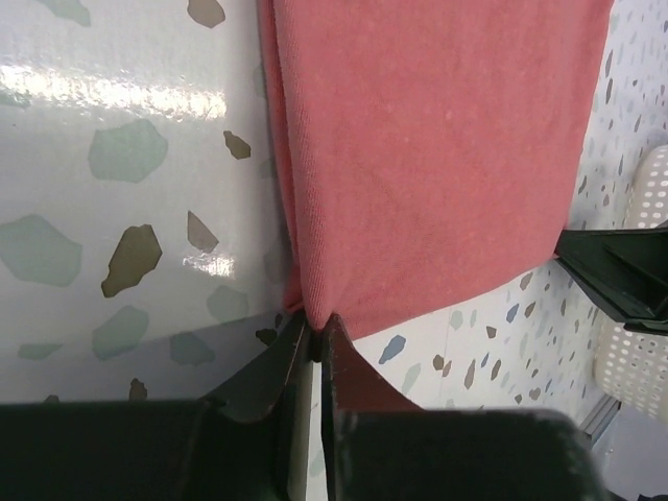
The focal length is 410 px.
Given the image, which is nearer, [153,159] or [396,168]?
[153,159]

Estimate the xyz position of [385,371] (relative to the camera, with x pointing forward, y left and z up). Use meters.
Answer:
(0.196, -0.022, -0.056)

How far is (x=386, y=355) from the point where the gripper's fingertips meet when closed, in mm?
60

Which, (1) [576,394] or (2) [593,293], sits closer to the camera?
(2) [593,293]

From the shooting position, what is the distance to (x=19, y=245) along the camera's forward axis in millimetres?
89

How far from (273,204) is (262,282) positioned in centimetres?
2.6

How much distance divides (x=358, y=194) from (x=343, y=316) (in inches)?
1.74

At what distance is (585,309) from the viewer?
1.384 feet

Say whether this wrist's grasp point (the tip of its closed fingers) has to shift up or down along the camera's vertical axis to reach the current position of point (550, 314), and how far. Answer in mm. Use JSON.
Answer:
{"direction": "down", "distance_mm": 28}

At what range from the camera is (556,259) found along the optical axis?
299 mm

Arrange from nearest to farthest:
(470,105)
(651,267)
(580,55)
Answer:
(470,105), (580,55), (651,267)

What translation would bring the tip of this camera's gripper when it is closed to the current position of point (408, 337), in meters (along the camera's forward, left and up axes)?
(0.056, -0.042, -0.018)

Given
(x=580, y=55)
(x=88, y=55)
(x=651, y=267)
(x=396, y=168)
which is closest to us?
(x=88, y=55)

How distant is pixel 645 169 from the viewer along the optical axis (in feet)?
1.439

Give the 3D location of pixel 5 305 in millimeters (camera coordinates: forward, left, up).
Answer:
(90, 75, -11)

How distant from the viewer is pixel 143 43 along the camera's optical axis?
0.320 ft

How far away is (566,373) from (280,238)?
0.406 metres

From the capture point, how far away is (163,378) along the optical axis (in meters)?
0.119

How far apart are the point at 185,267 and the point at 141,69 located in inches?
2.07

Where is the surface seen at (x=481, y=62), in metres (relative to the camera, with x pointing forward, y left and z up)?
(0.177, -0.062, 0.084)

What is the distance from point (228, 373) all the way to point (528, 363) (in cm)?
28.3

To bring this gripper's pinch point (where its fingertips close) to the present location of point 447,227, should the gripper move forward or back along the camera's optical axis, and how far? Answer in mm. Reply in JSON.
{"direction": "forward", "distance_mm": 31}

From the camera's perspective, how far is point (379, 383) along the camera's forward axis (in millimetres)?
83

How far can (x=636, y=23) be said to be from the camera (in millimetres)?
347

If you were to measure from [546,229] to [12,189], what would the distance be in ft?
0.884

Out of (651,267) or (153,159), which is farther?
(651,267)

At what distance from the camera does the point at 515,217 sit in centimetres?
22.4
